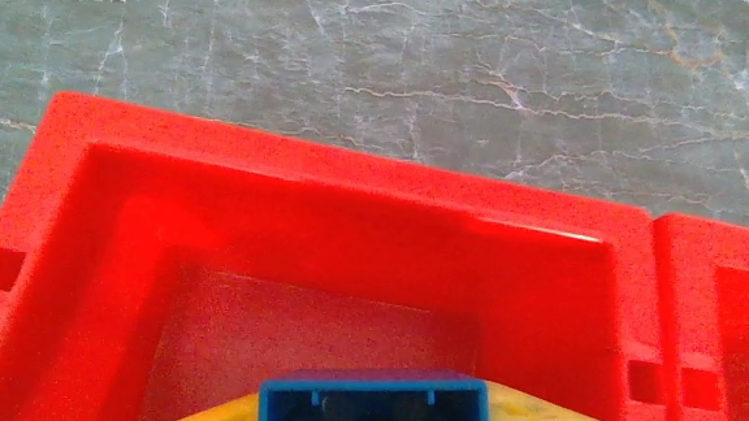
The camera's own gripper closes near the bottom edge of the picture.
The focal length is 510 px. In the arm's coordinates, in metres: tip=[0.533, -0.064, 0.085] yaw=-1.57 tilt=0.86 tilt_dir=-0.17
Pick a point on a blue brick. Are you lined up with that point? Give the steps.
Blue brick: pixel (373, 411)
Where the gripper would land, going straight down: (379, 412)
Offset right in the picture ~ -0.003 m
Offset up in the picture ~ 0.000 m
Picture right, in the arm's axes = (cos(yaw), sin(yaw)) = (cos(-1.57), sin(-1.57)) = (0.001, -1.000)
Picture up, in the arm's axes = (-sin(yaw), cos(yaw)) = (1.000, 0.001)
Move = offset right * picture right + offset up * picture up = -0.003 * (0.001, -1.000) + 0.000 * (1.000, 0.001) = (0.000, 0.003) m
New position = tip + move = (0.533, -0.064) + (0.000, 0.003) = (0.533, -0.061) m
Distance to move = sqrt(0.000**2 + 0.003**2) = 0.003 m
Lined up (within 0.02 m)? 0.003 < 0.02, so yes
